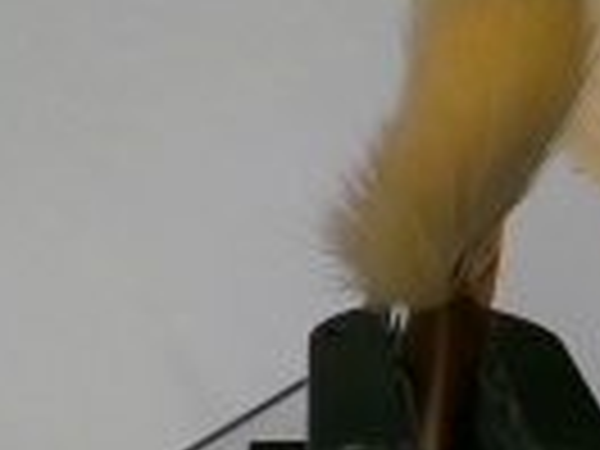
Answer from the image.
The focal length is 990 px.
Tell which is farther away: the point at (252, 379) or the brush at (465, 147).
The point at (252, 379)

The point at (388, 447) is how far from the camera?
~8.0 cm

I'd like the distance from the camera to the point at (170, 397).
~34.3 cm

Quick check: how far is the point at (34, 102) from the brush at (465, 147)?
~36.3 cm

